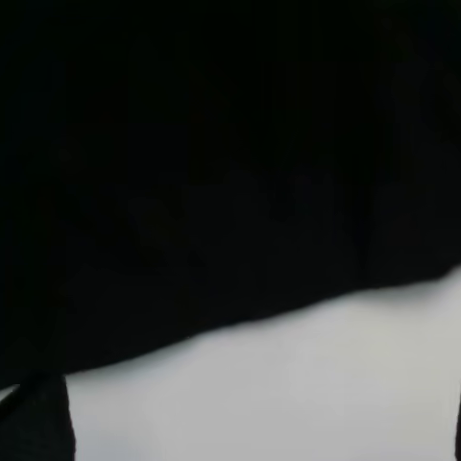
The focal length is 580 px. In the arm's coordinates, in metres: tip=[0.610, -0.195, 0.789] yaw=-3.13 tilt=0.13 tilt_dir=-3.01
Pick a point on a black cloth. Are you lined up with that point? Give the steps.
Black cloth: at (170, 172)
Where the gripper would land: (227, 254)
Gap right in the image ≈ -0.017 m
Gap up in the image ≈ 0.026 m
Image right, in the arm's axes = (cos(yaw), sin(yaw)) = (cos(-3.13), sin(-3.13)) = (-1.000, -0.012)
Image up, in the arm's axes = (-sin(yaw), cos(yaw)) = (0.012, -1.000)
Move = gap right × image right + gap up × image up = -0.017 × (-1.000, -0.012) + 0.026 × (0.012, -1.000) = (0.017, -0.026) m
Goal = tip + move = (0.610, -0.195) + (0.017, -0.026) = (0.627, -0.221) m
Distance to move = √(0.017² + (-0.026)²) = 0.031 m
Lined up (within 0.02 m)? 0.031 ≥ 0.02, so no
